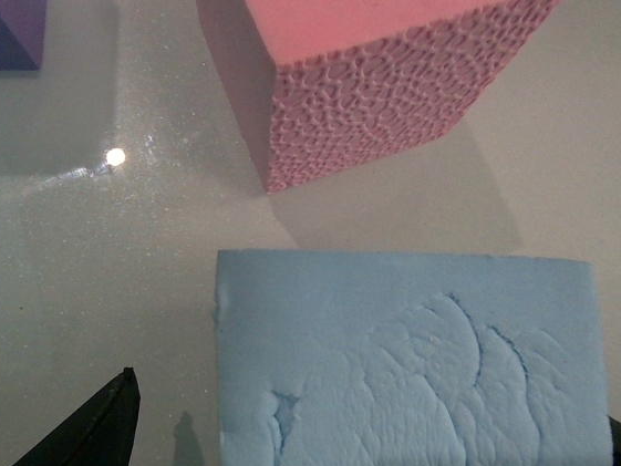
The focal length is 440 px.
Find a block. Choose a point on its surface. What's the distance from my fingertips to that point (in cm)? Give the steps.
Where the fingertips would meet: at (305, 365), depth: about 10.2 cm
Block: at (411, 387), depth: about 6.4 cm
Forward = object depth - fingertip depth = 6.4 - 10.2 = -3.8 cm
Right of the fingertips: about 1.2 cm
Down from the fingertips: about -0.4 cm
Distance = sqrt(forward^2 + right^2 + down^2) = sqrt((-3.8)^2 + 1.2^2 + (-0.4)^2) = 4.0 cm
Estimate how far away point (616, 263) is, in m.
0.134
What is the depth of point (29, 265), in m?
0.127
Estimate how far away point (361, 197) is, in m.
0.135
